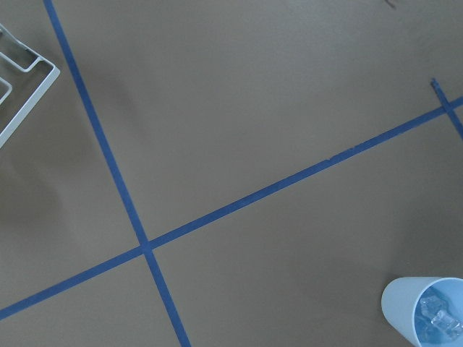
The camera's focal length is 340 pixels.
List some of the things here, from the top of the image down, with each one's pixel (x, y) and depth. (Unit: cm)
1. clear plastic piece: [25, 76], 40.5 cm
2. light blue cup: [400, 299], 33.2 cm
3. clear plastic piece: [435, 323], 35.7 cm

